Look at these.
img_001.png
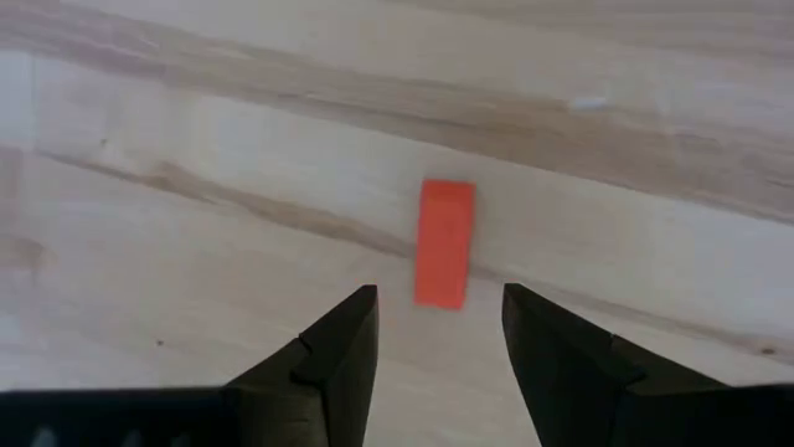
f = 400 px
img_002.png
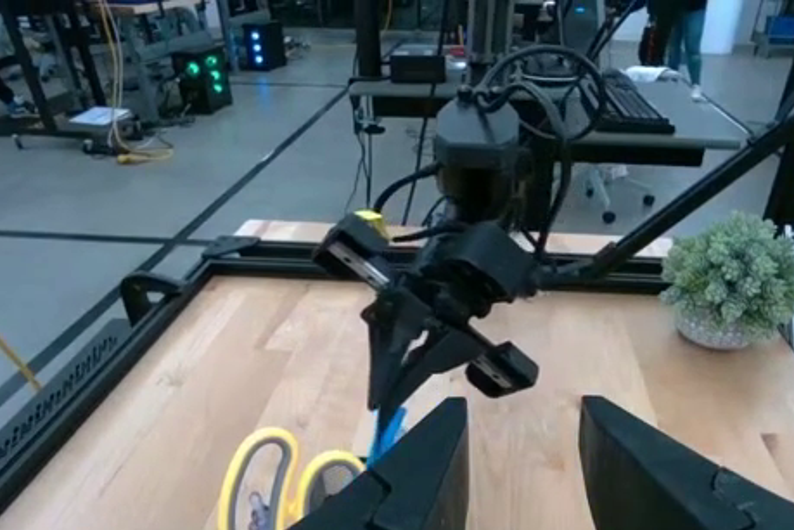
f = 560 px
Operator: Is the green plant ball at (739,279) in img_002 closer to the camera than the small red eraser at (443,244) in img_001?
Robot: No.
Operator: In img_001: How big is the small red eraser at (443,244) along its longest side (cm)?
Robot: Approx. 5.1cm.
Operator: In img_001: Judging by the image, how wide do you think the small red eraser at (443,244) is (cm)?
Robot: Approx. 2.0cm.
